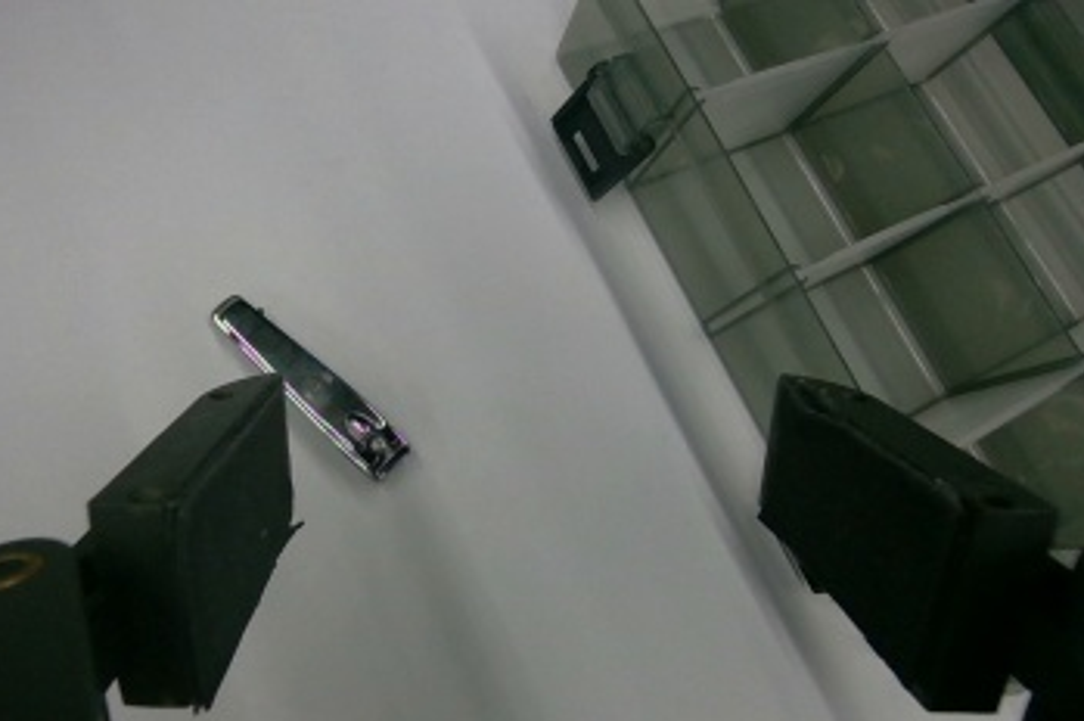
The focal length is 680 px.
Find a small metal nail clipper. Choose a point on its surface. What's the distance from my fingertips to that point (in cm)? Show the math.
Where the fingertips would meet: at (521, 411), depth ≈ 11.2 cm
Small metal nail clipper: at (312, 386), depth ≈ 15.5 cm
Ahead = object depth − fingertip depth = 15.5 − 11.2 = 4.3 cm
Right of the fingertips ≈ -4.5 cm
Down from the fingertips ≈ -0.3 cm
Straight-line distance = √(ahead² + right² + down²) = √(4.3² + (-4.5)² + (-0.3)²) = 6.2 cm
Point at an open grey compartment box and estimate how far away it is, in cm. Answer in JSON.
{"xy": [899, 200], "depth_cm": 19.1}
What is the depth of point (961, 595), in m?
0.07
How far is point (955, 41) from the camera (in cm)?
20.7
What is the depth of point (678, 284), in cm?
19.4
